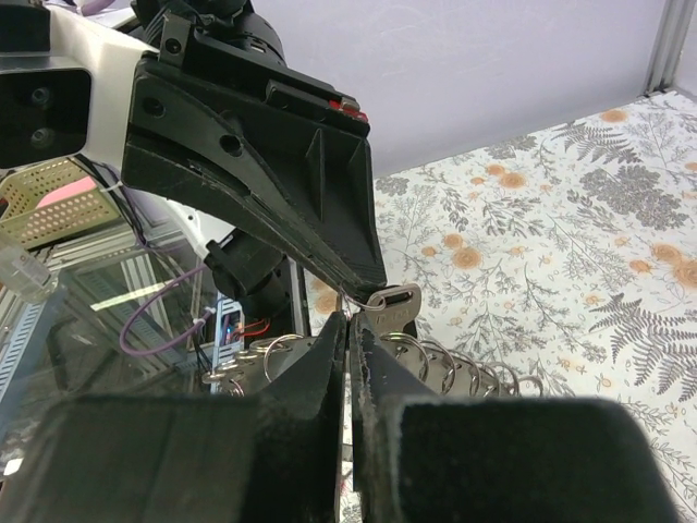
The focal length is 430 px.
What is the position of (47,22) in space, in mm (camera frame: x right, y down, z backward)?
(-116, -93, -160)

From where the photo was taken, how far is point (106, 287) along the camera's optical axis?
84.7 cm

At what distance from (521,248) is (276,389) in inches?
21.97

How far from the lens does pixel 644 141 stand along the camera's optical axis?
2.191 ft

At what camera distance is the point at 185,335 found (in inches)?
23.63

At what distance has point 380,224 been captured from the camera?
0.682 metres

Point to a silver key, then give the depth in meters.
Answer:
(394, 300), 0.166 meters

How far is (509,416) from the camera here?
3.3 centimetres

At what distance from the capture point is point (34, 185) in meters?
1.013

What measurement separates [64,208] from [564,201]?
917 millimetres

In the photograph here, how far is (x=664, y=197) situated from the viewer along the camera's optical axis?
0.581 m

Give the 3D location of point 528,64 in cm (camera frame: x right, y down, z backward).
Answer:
(30.7, -35.1, -73.6)

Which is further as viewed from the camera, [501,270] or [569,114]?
[569,114]

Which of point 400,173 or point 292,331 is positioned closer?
point 292,331

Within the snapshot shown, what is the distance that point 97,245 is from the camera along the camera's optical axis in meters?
0.841

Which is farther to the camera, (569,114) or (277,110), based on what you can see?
(569,114)

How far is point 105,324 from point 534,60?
933mm

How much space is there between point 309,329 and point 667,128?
65.0cm
